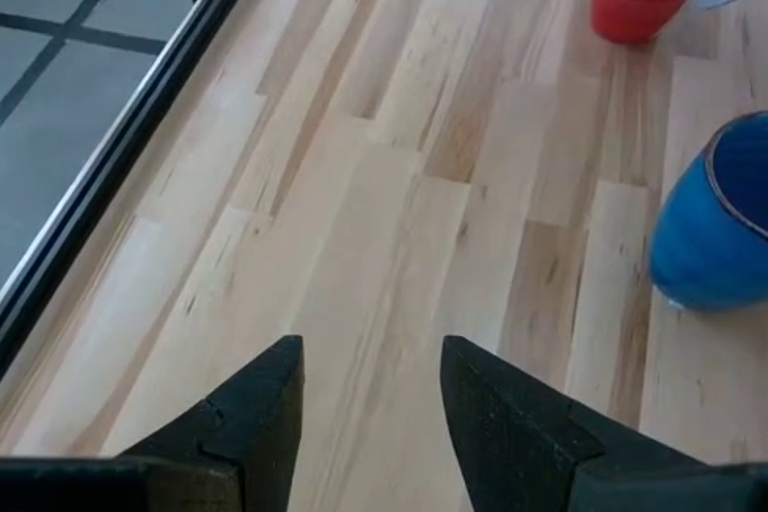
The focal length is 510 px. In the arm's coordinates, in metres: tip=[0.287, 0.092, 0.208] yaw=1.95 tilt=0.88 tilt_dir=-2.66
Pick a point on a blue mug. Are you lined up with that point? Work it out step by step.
Blue mug: pixel (743, 230)
Where the gripper would land if lowered vertically: (400, 488)
Gap right in the picture: about 0.173 m
Gap up in the picture: about 0.100 m
Picture right, in the arm's axes = (cos(yaw), sin(yaw)) = (cos(1.95), sin(1.95)) = (-0.370, 0.929)
Picture up, in the arm's axes = (-sin(yaw), cos(yaw)) = (-0.929, -0.370)
Move = gap right * picture right + gap up * picture up = 0.173 * (-0.370, 0.929) + 0.100 * (-0.929, -0.370) = (-0.157, 0.124) m
New position = tip + move = (0.287, 0.092) + (-0.157, 0.124) = (0.130, 0.216) m
Length of the move = sqrt((-0.157)^2 + 0.124^2) = 0.200 m
Lined up (within 0.02 m)? 0.200 >= 0.02, so no
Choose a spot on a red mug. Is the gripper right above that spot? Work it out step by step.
Red mug: pixel (624, 14)
Where the gripper would land if lowered vertically: (400, 488)
Gap right in the picture: about 0.204 m
Gap up in the picture: about 0.344 m
Picture right, in the arm's axes = (cos(yaw), sin(yaw)) = (cos(1.95), sin(1.95)) = (-0.370, 0.929)
Picture up, in the arm's axes = (-sin(yaw), cos(yaw)) = (-0.929, -0.370)
Move = gap right * picture right + gap up * picture up = 0.204 * (-0.370, 0.929) + 0.344 * (-0.929, -0.370) = (-0.395, 0.062) m
New position = tip + move = (0.287, 0.092) + (-0.395, 0.062) = (-0.108, 0.154) m
Length of the move = sqrt((-0.395)^2 + 0.062^2) = 0.400 m
Lined up (within 0.02 m)? 0.400 >= 0.02, so no
